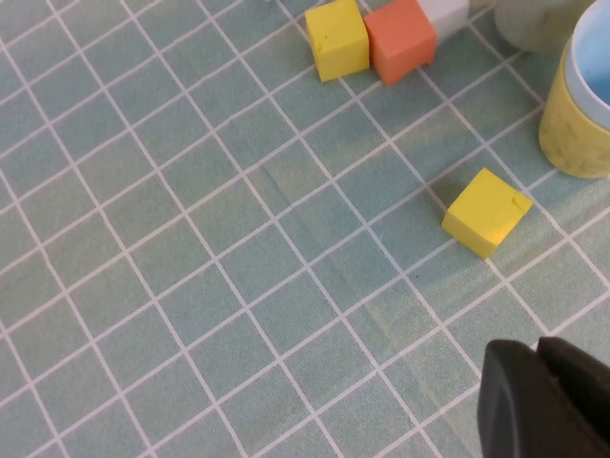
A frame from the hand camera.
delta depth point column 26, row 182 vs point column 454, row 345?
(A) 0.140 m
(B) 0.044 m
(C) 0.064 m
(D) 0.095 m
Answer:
(C)
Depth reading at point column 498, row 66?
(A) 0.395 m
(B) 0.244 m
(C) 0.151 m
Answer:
(A)
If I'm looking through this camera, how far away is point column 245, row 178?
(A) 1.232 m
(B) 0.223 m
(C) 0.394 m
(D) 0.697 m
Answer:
(C)
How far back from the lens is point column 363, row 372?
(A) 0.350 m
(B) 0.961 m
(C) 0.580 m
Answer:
(A)
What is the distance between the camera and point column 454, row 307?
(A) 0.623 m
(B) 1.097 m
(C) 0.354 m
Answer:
(C)
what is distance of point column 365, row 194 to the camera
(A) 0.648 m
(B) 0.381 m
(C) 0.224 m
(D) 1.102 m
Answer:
(B)
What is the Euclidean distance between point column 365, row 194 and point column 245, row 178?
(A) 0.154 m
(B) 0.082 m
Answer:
(B)
